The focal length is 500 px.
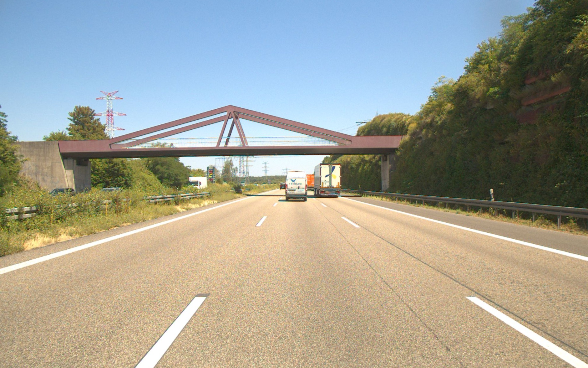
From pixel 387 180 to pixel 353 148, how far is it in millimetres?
6617

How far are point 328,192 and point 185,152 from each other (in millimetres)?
20446

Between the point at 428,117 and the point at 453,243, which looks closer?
the point at 453,243

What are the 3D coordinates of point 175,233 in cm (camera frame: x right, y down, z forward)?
(-368, 148, 1579)

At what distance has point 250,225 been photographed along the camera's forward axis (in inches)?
760

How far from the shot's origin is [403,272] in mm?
8878

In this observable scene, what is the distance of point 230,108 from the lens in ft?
219

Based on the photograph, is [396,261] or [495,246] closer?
[396,261]

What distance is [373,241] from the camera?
13.8 metres

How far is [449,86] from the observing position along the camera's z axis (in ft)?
158

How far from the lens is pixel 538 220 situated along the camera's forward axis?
21325 millimetres

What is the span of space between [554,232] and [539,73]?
15437 millimetres

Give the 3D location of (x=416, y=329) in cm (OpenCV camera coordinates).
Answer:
(132, 149, 544)

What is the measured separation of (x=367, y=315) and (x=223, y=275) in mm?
3306

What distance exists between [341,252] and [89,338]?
7210mm

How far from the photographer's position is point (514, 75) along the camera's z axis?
31079 millimetres

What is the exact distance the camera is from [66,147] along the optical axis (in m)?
66.8

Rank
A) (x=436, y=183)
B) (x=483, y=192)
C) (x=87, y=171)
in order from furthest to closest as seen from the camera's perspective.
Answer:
(x=87, y=171) → (x=436, y=183) → (x=483, y=192)

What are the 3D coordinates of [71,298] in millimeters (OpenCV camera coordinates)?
(-3003, 1472, 6845)

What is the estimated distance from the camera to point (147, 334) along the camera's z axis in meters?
5.19

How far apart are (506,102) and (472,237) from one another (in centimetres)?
2039

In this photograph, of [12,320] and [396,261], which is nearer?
[12,320]

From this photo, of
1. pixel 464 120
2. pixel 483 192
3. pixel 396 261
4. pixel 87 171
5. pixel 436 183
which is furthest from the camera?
pixel 87 171
